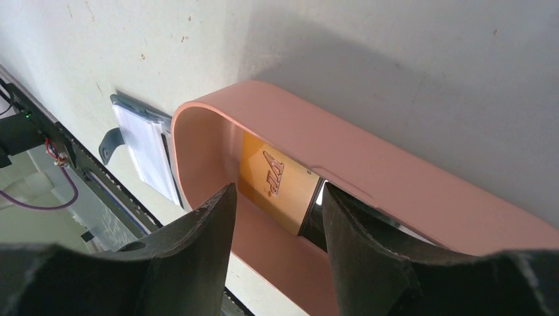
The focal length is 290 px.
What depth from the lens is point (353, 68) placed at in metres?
0.119

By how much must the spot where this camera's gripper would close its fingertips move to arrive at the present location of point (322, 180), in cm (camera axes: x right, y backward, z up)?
(2.4, -0.5, 0.5)

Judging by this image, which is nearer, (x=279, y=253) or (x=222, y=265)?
(x=222, y=265)

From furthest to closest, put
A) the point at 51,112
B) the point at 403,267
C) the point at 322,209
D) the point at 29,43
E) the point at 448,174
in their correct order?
the point at 51,112 → the point at 29,43 → the point at 322,209 → the point at 448,174 → the point at 403,267

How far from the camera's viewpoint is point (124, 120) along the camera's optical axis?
0.871 feet

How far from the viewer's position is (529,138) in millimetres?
94

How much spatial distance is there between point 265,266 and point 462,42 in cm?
14.9

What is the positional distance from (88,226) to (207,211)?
2.925 feet

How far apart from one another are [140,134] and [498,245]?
26.6 centimetres

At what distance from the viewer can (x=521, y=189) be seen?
4.04 inches

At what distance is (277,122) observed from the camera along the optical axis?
12.3 centimetres

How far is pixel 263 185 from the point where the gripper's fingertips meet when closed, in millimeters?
35

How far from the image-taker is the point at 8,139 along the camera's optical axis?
1.521ft

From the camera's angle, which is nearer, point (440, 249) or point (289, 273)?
point (440, 249)

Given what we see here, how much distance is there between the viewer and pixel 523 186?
0.102 metres

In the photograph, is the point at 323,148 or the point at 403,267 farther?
the point at 323,148

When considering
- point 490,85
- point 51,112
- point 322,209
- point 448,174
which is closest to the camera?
point 490,85

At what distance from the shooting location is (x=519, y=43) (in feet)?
0.277

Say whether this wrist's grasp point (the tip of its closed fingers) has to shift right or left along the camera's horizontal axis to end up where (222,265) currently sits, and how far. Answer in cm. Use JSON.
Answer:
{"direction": "left", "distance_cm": 2.3}

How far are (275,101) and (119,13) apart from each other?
0.505 feet

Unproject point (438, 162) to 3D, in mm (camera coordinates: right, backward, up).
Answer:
(64, -117, -2)

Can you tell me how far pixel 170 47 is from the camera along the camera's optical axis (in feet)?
0.614

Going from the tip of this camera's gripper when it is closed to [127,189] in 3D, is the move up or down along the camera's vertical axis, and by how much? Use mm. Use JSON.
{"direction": "down", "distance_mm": 30}

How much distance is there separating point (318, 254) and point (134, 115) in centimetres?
19.2

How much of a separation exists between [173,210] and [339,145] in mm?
272

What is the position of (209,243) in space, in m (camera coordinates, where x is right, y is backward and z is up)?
(-0.024, -0.096, -0.029)

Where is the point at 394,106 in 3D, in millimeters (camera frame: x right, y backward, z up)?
(46, -116, 21)
